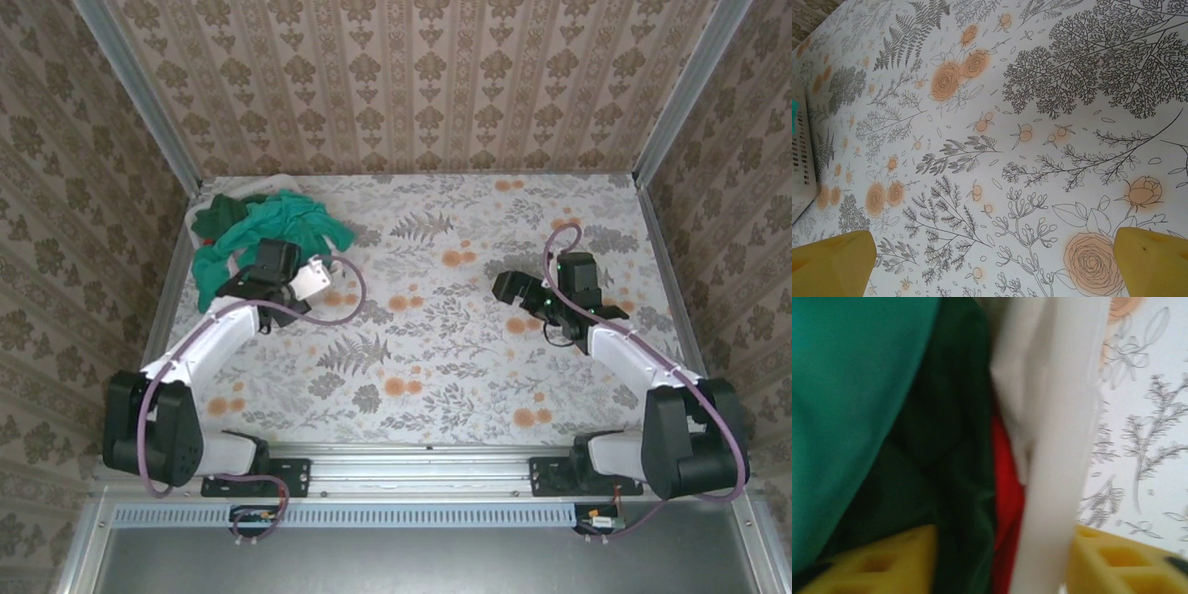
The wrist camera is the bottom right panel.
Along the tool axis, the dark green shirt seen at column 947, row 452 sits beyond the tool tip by 14 mm.
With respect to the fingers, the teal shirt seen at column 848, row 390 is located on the left.
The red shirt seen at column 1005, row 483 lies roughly 21 mm from the fingertips.
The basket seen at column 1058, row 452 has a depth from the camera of 81 mm.
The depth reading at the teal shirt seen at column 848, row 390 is 66 mm.
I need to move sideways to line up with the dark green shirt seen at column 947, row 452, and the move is 19 mm to the left.
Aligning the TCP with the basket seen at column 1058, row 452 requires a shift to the right.
